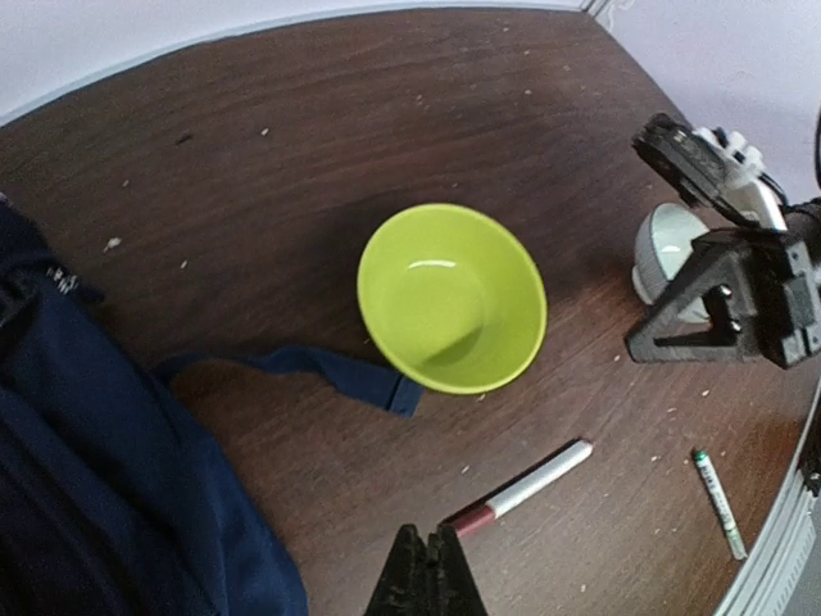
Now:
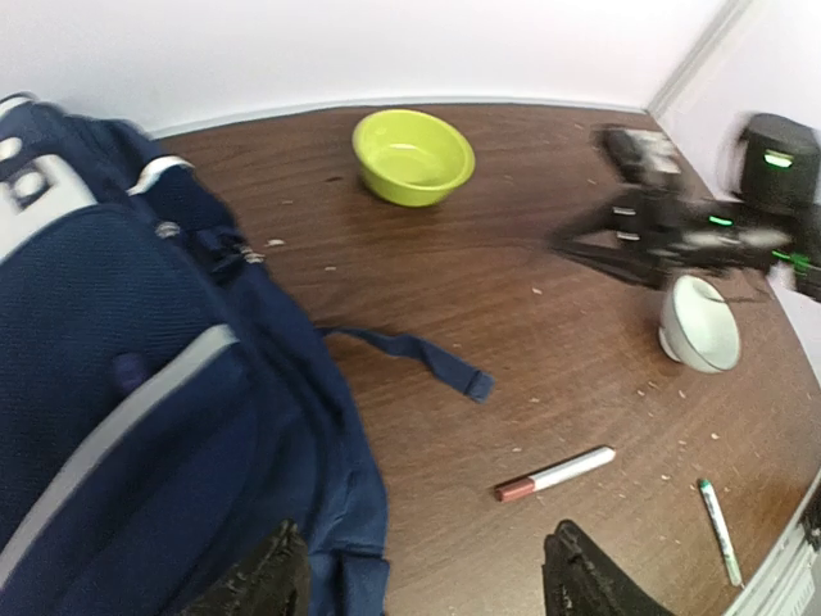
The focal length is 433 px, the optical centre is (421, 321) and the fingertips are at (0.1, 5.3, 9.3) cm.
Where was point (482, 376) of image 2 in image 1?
[407, 379]
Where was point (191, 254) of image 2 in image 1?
out of view
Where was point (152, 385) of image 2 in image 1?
out of view
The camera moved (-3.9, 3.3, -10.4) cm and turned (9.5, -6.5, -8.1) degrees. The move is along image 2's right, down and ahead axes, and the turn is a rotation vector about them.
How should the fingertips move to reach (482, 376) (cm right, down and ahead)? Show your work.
In image 1: (407, 379)
Lens distortion: small
Without the rotation = (407, 379) rotated by (-9.5, 6.5, 8.1) degrees = (443, 455)
Shift in y = 455 − 376 = 79 px
Pixels from centre = 455 − 321 = 134 px
Depth = (focal length × move down − pixels from centre × move ahead) / shift = (433 × 3.3 − 134 × (-10.4)) / 79 = (1428.9 − (-1393.6)) / 79 = 2822.5 / 79 = 35.7 cm
Right of the camera = (x − centre x) × depth / focal length = (482 − 421) × 35.7 / 433 = 5.0 cm
Down from the camera = (y − centre y) × depth / focal length = (376 − 321) × 35.7 / 433 = 4.5 cm
Offset = (right, down, depth) − fingertips = (5.0, 4.5, 35.7) − (0.1, 5.3, 9.3) = (4.9, -0.8, 26.4) cm
Between the fingers? no
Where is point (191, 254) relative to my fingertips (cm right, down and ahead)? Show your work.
In image 1: out of view, so can't triangulate
Estimated depth ≈ 22.6 cm
Right of the camera ≈ -13.4 cm
Down from the camera ≈ -3.9 cm
Offset = (right, down, depth) − fingertips = (-13.4, -3.9, 22.6) − (0.1, 5.3, 9.3) = (-13.5, -9.2, 13.3) cm
Between the fingers? no
